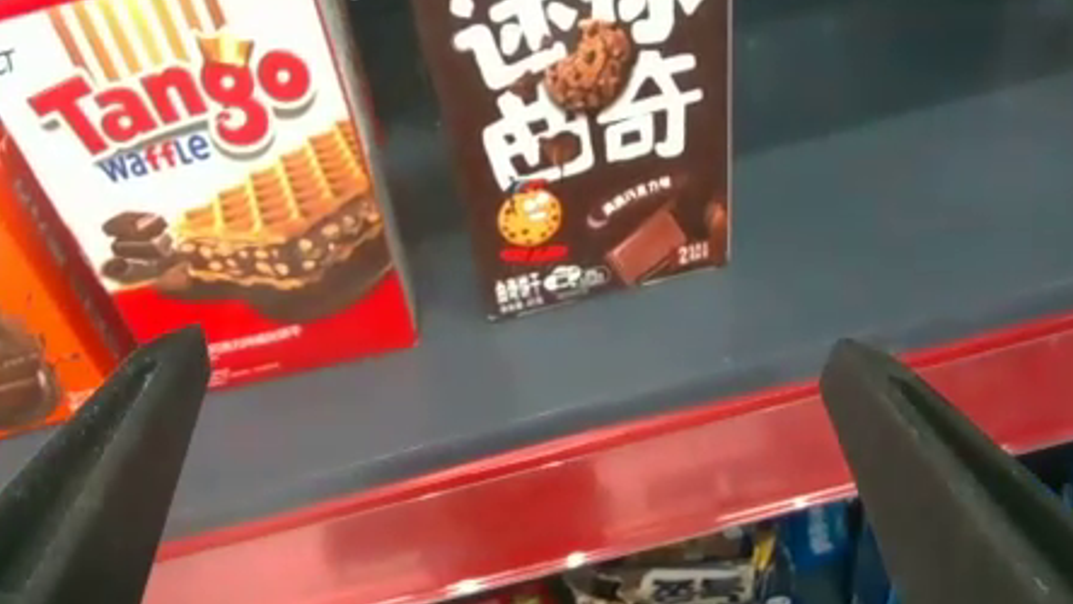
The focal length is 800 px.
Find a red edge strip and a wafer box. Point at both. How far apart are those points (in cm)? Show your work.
Red edge strip: at (600, 494), depth: about 24.0 cm
Wafer box: at (180, 107), depth: about 21.5 cm
Gap across the image: about 16.0 cm
Depth gap = 24.0 - 21.5 = 2.5 cm
Total distance = sqrt(gap across the image^2 + depth gap^2) = sqrt(16.0^2 + 2.5^2) = 16.2 cm
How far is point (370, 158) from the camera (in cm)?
23.8
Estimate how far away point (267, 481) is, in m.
0.243
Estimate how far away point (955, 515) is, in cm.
9.1
